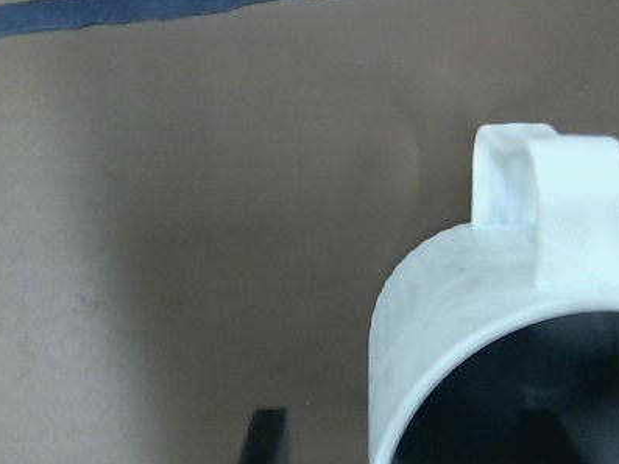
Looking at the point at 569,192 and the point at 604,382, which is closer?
the point at 569,192

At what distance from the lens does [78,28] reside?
21.4cm

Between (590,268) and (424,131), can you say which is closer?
(590,268)

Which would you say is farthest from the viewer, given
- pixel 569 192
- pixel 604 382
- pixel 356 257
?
pixel 356 257

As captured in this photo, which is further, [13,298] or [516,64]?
[13,298]

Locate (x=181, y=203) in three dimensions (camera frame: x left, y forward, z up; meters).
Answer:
(0.039, 0.224, 0.009)

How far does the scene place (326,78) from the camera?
21.3cm

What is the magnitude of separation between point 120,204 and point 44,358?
0.190 ft

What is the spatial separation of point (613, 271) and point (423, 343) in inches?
1.69

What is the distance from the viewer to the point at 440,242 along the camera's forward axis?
0.214m

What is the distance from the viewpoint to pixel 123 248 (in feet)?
0.750

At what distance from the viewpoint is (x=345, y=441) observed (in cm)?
23.9

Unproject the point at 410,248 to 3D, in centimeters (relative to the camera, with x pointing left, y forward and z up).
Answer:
(-3.1, 22.3, -0.5)

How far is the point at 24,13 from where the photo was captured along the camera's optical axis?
214 millimetres

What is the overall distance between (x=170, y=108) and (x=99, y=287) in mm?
61

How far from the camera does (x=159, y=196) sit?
0.224 metres

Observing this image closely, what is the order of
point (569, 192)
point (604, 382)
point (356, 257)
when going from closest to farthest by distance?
point (569, 192) < point (604, 382) < point (356, 257)

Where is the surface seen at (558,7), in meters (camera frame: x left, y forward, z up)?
(-0.071, 0.204, 0.064)

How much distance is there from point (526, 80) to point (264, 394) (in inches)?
5.02

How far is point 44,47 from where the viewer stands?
8.50 inches

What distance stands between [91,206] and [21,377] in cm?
6.3

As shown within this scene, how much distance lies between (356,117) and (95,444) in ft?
0.450

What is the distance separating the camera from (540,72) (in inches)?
8.22
